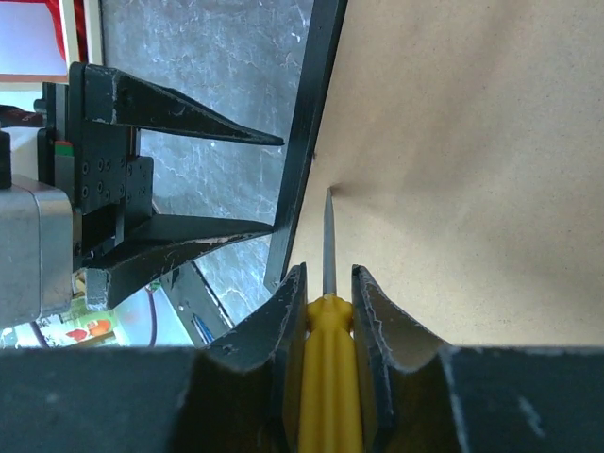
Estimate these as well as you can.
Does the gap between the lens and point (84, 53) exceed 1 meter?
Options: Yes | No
No
